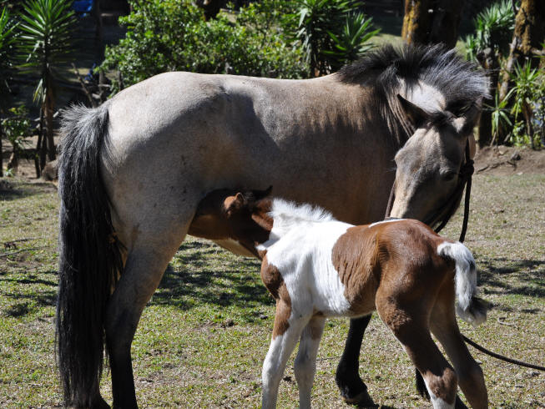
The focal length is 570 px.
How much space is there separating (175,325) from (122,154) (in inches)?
87.4

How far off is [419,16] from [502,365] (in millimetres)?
4701

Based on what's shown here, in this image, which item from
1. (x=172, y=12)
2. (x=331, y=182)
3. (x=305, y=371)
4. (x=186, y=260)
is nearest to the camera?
(x=305, y=371)

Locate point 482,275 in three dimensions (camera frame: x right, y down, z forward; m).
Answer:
(2.35, 0.80, 6.39)

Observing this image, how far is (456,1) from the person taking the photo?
22.5ft

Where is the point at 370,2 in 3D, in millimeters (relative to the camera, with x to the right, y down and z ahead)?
(5444, -11190, 31594)

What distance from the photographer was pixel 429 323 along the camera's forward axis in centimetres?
285

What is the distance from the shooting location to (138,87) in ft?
11.7

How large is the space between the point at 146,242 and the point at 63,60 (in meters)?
9.97

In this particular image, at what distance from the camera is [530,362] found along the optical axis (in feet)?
14.2

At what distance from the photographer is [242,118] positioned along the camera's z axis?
11.6 feet

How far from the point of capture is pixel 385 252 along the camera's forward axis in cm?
265

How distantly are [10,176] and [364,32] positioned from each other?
8.14 meters

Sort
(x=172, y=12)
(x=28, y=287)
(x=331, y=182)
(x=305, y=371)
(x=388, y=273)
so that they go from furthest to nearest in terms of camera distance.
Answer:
(x=172, y=12) > (x=28, y=287) > (x=331, y=182) > (x=305, y=371) > (x=388, y=273)

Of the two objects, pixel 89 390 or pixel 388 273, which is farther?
pixel 89 390

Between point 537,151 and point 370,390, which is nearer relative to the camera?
point 370,390

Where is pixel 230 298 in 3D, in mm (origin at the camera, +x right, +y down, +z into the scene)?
(-425, 957, 5819)

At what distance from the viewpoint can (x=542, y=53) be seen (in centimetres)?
1201

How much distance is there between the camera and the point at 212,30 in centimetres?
1137

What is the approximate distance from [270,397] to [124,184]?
4.82 ft

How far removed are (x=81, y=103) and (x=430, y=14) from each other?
15.8ft

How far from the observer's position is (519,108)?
1210 cm
